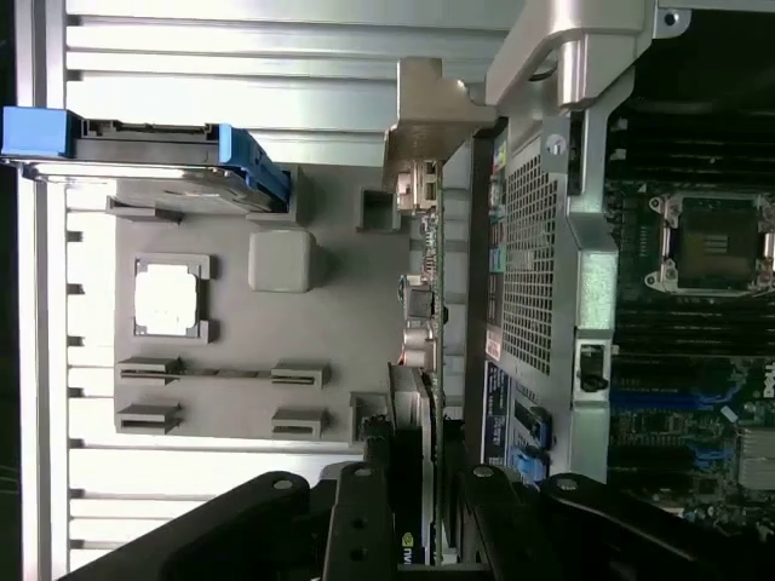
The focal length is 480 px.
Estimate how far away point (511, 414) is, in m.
0.347
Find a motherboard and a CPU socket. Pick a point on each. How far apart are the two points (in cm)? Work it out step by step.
Motherboard: at (690, 193), depth ~ 34.3 cm
CPU socket: at (717, 248), depth ~ 34.5 cm
Offset across the image ~ 4.5 cm
Depth offset = 34.5 - 34.3 = 0.2 cm
Straight-line distance = sqrt(offset across the image**2 + depth offset**2) = sqrt(4.5**2 + 0.2**2) = 4.5 cm
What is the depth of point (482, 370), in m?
0.352
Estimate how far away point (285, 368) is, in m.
0.342
